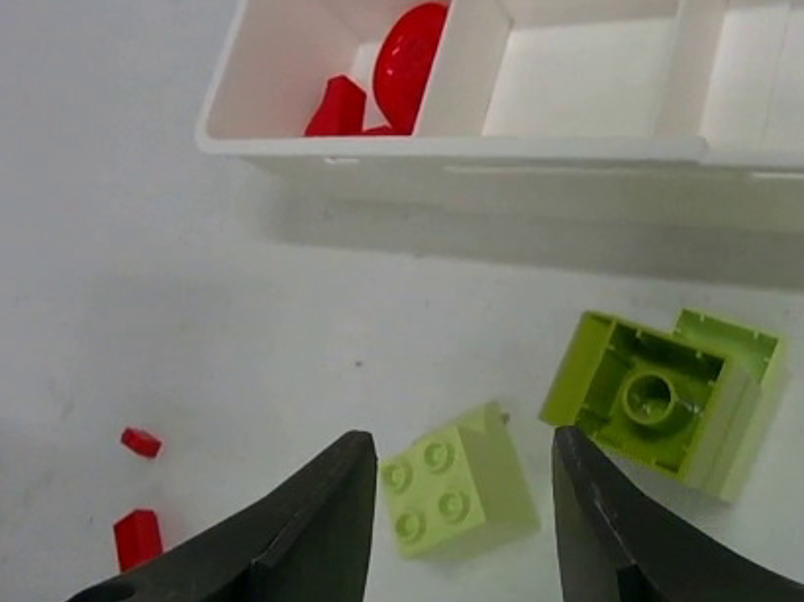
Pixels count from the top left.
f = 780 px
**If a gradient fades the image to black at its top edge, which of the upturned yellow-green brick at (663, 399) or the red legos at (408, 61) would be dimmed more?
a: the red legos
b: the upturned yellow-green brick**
a

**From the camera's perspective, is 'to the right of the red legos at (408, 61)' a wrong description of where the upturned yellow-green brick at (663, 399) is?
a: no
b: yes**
a

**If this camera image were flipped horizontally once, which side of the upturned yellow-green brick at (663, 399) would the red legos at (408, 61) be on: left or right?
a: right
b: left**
a

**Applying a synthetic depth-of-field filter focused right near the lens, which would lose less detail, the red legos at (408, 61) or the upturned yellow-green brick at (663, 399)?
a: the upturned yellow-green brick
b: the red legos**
a

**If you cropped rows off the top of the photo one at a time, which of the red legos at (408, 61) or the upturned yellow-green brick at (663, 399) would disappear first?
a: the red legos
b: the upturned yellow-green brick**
a

